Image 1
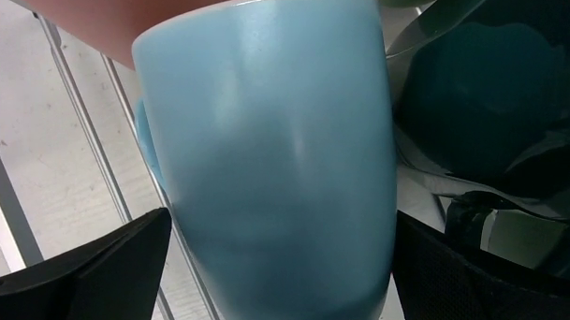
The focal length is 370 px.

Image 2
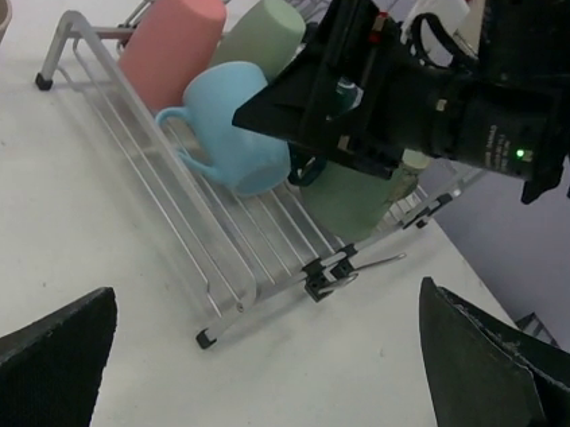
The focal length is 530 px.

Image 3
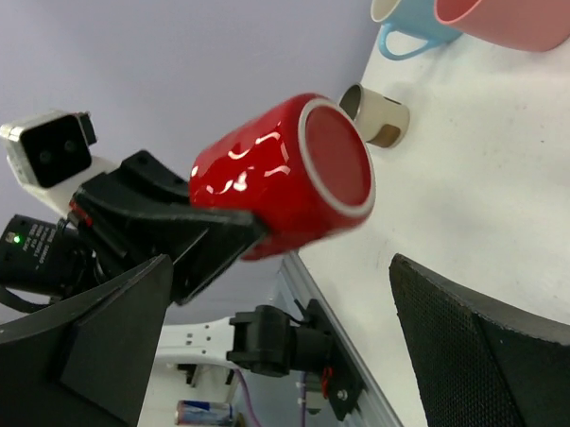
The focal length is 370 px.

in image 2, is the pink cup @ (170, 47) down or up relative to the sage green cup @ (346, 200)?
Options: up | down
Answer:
up
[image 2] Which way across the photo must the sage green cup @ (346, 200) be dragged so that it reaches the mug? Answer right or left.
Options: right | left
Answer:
left
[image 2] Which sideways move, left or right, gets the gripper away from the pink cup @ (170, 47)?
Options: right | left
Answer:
right
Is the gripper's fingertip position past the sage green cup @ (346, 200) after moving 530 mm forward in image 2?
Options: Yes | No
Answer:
Yes
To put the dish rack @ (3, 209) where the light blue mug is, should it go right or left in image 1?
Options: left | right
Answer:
right
